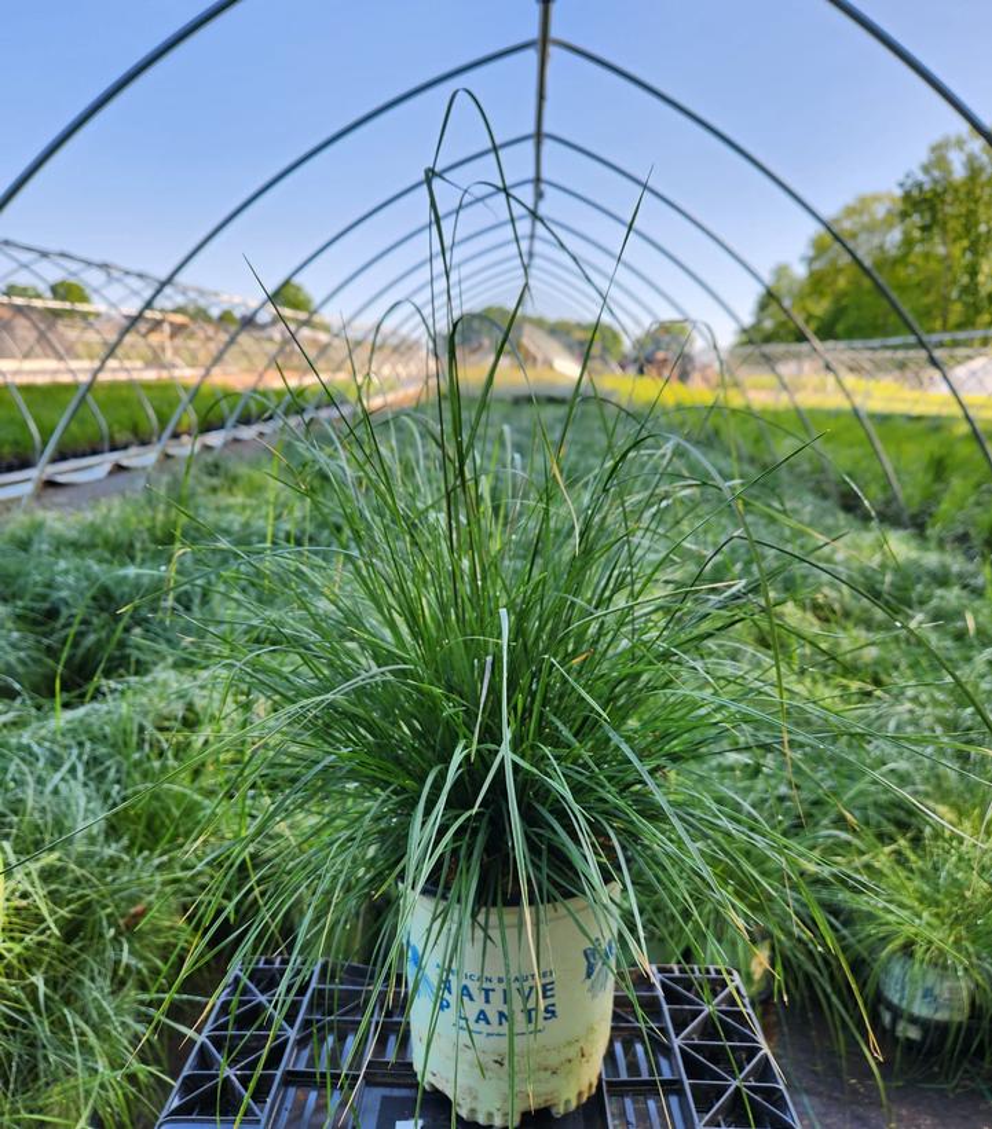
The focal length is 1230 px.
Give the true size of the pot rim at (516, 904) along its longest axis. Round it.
16 cm
